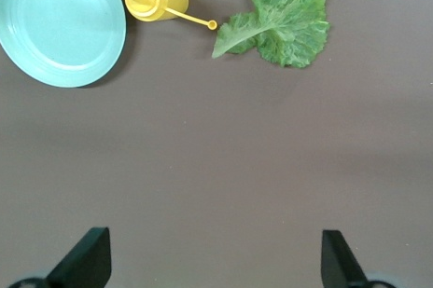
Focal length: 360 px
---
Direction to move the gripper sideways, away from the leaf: left.
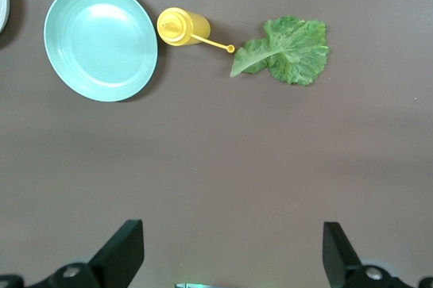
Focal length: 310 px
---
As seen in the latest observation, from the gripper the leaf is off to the right.
